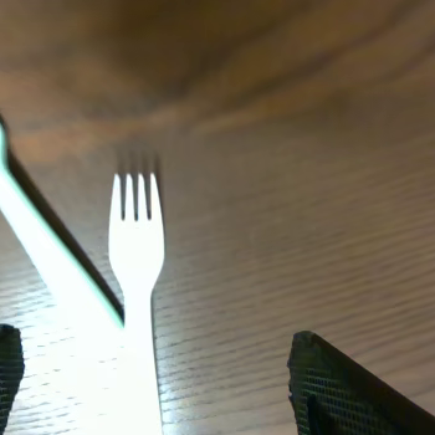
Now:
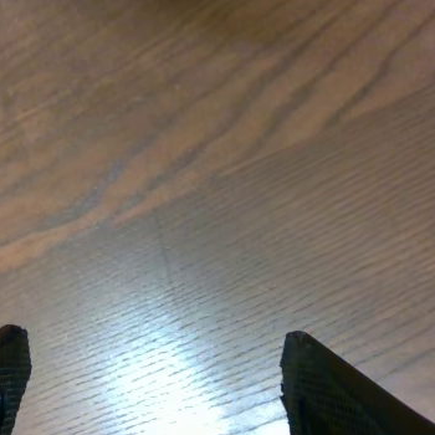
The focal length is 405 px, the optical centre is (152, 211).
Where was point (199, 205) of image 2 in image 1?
[316, 129]
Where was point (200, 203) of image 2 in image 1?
[319, 126]
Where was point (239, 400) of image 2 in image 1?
hidden
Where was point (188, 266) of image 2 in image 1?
[281, 206]
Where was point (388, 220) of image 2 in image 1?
out of view
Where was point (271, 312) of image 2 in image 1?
[365, 281]
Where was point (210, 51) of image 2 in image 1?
out of view
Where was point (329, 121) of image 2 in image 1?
out of view
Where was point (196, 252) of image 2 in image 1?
[297, 190]
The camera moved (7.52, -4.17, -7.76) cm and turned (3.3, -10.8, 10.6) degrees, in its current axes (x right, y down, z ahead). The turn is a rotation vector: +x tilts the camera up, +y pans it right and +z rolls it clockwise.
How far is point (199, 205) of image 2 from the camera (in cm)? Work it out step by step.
Same point in image 1: (316, 129)
Lens distortion: small
Corrected for the turn = (316, 129) rotated by (-3.3, 10.8, -10.6) degrees = (392, 108)
Parallax in x = 392 - 199 = 193 px
Pixels from centre = 392 - 152 = 240 px
Depth = (focal length * move right - pixels from centre * move ahead) / parallax = (405 * 7.52 - 240 * (-7.76)) / 193 = (3045.6 - (-1862.4)) / 193 = 4908 / 193 = 25.4 cm
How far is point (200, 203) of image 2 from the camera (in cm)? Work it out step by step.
Same point in image 1: (319, 126)
Lens distortion: small
Corrected for the turn = (319, 126) rotated by (-3.3, 10.8, -10.6) degrees = (395, 104)
Parallax in x = 395 - 200 = 195 px
Pixels from centre = 395 - 152 = 243 px
Depth = (focal length * move right - pixels from centre * move ahead) / parallax = (405 * 7.52 - 243 * (-7.76)) / 195 = (3045.6 - (-1885.68)) / 195 = 4931.28 / 195 = 25.3 cm
